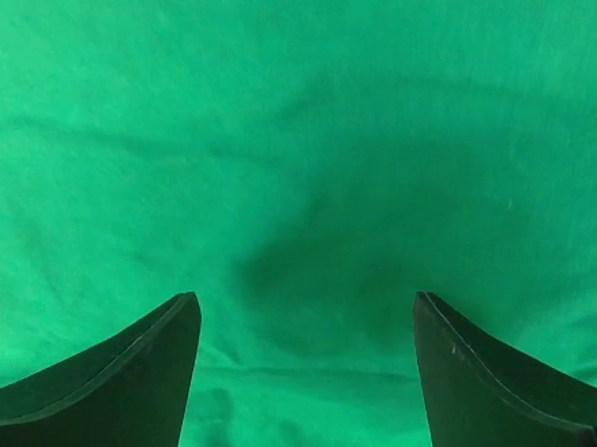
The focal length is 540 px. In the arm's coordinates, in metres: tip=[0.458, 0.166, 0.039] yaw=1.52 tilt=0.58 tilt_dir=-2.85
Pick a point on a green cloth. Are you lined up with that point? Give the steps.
Green cloth: pixel (301, 115)
Where the gripper would land: (321, 274)
Gap right in the picture ≈ -0.005 m
Gap up in the picture ≈ 0.050 m
Picture right, in the arm's axes = (cos(yaw), sin(yaw)) = (cos(1.52), sin(1.52)) = (0.051, 0.999)
Picture up, in the arm's axes = (-sin(yaw), cos(yaw)) = (-0.999, 0.051)
Move = gap right * picture right + gap up * picture up = -0.005 * (0.051, 0.999) + 0.050 * (-0.999, 0.051) = (-0.050, -0.002) m
New position = tip + move = (0.458, 0.166) + (-0.050, -0.002) = (0.408, 0.164) m
Distance to move = sqrt((-0.050)^2 + (-0.002)^2) = 0.050 m
Lined up (within 0.02 m)? 0.050 >= 0.02, so no
